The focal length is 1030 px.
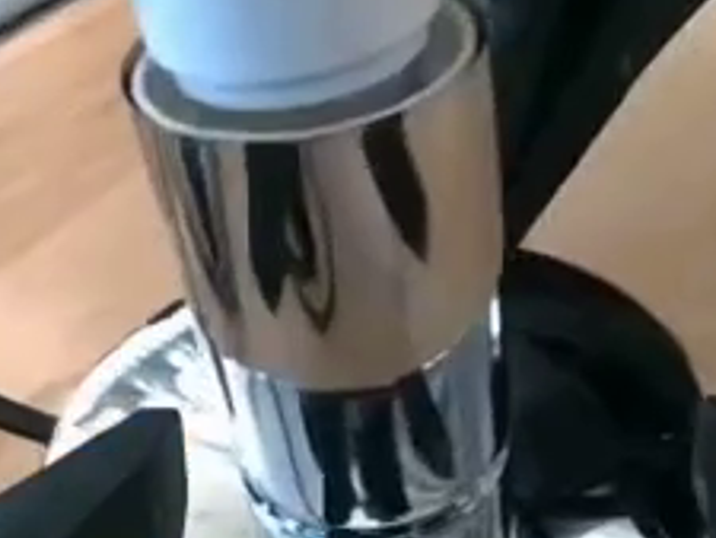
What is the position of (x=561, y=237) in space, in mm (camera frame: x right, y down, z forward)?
(40, -6, 203)

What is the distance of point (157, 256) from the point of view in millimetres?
218

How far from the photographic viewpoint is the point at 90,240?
0.740 feet

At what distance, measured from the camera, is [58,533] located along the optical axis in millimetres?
75

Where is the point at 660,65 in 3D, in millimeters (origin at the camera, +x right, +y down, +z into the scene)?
(72, -48, 247)

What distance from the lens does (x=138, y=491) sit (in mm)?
88

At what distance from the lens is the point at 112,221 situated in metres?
0.231

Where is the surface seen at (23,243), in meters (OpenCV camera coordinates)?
(-0.074, -0.006, 0.228)

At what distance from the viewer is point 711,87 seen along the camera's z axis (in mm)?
237

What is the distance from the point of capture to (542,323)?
0.539 ft

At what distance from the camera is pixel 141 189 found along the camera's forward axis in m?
0.240

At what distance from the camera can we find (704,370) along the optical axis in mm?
173
